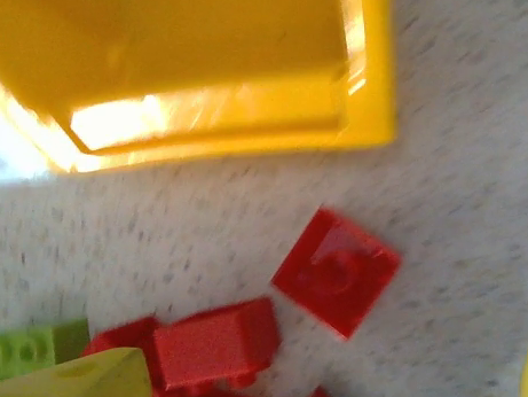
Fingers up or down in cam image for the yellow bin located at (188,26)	Up.
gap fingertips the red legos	5.3 cm.
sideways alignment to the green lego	12.1 cm to the left.
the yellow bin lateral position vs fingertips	5.7 cm to the left.
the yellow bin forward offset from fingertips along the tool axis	12.3 cm.
